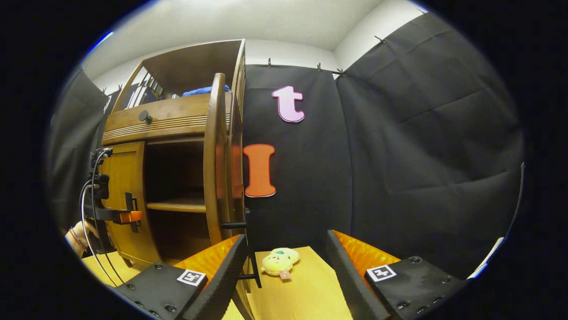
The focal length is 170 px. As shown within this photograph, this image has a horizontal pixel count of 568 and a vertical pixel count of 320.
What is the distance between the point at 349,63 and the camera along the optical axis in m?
1.66

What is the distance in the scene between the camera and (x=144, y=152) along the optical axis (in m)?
0.36

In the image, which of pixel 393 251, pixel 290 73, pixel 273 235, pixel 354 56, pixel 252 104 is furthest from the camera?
pixel 354 56

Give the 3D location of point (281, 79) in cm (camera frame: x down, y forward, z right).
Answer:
(-66.7, 104.8, -1.4)

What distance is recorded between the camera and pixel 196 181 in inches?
28.25

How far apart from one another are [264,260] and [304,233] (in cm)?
36.0

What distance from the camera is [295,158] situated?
93.9 centimetres

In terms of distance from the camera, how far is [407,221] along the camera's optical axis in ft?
1.85

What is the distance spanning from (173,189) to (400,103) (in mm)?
1297

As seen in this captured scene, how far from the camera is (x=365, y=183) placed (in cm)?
88.0

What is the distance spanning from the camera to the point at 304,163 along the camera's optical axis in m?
0.94

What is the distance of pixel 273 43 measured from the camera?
1713 mm

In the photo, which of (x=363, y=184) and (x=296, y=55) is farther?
(x=296, y=55)

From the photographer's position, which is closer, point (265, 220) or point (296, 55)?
point (265, 220)

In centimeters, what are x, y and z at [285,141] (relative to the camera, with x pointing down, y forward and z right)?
(-12.3, 94.7, 0.9)

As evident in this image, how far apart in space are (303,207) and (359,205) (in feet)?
1.15

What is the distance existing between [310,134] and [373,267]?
95.5cm

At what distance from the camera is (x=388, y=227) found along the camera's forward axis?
2.181 ft

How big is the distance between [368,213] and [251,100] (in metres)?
1.06

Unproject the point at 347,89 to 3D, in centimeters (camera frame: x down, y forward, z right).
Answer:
(-60.4, 105.8, 47.7)

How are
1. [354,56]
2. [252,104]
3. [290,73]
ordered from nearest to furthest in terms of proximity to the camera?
[252,104] < [290,73] < [354,56]

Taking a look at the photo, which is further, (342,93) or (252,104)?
(342,93)

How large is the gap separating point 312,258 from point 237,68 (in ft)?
3.32
